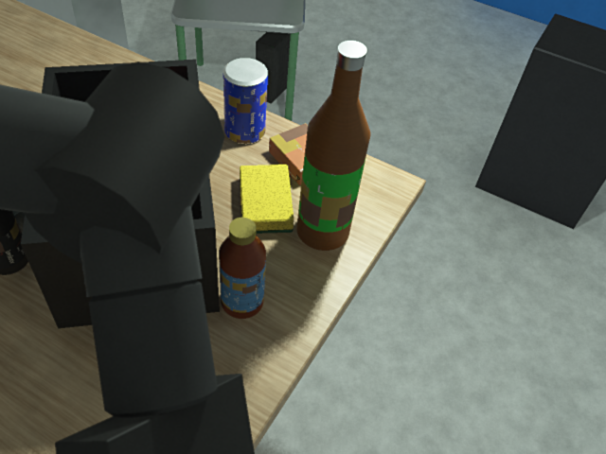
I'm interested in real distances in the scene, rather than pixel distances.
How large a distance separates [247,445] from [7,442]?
399 mm

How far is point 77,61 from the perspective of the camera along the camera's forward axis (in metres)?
1.097

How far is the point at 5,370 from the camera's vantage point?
71.6cm

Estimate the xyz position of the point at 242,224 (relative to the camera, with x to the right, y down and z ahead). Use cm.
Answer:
(-6.7, -0.3, 69.3)

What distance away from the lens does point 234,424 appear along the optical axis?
0.391 m

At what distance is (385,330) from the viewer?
1849mm

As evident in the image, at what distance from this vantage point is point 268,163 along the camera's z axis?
969 millimetres

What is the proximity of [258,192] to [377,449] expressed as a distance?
3.265ft

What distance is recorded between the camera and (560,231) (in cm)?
215.3

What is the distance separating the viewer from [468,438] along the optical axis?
5.447 ft

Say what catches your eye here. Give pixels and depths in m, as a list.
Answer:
- sponge [267, 198]: 0.883 m
- bottle [241, 270]: 0.707 m
- can [244, 100]: 0.920 m

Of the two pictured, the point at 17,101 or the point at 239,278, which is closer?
the point at 17,101

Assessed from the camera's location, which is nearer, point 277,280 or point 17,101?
point 17,101

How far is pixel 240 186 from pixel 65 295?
297 millimetres

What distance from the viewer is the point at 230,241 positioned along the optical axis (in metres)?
0.700

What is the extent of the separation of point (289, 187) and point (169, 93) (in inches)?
21.83

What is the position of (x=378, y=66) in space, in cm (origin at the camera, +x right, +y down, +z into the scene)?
(32.0, -68.5, 267.8)

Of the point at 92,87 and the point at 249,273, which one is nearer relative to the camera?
the point at 249,273
